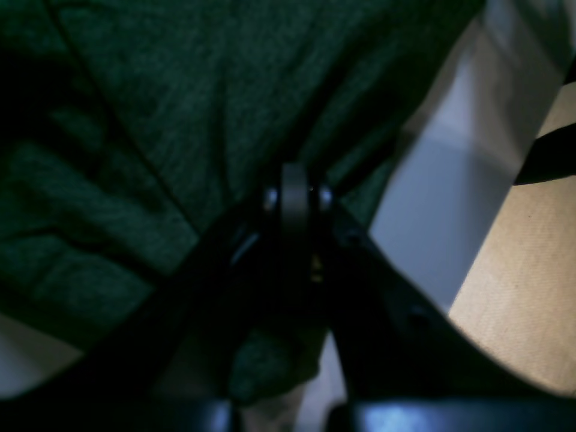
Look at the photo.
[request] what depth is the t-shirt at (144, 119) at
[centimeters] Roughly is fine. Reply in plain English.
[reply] The t-shirt at (144, 119) sits 12cm from the camera.
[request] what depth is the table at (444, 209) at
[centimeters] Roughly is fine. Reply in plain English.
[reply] The table at (444, 209) sits 16cm from the camera.
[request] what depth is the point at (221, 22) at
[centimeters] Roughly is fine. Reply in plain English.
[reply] The point at (221, 22) sits 13cm from the camera.
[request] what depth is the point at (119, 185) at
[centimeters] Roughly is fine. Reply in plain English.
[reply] The point at (119, 185) sits 12cm from the camera.
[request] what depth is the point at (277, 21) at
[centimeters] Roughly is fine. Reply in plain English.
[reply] The point at (277, 21) sits 14cm from the camera.
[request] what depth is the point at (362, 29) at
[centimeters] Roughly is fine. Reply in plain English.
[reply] The point at (362, 29) sits 14cm from the camera.
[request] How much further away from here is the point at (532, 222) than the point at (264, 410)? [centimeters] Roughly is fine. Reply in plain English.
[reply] The offset in depth of the point at (532, 222) relative to the point at (264, 410) is 106cm.
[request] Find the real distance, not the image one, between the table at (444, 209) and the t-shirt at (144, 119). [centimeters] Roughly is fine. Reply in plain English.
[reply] A string stretched from the table at (444, 209) to the t-shirt at (144, 119) would measure 14cm.
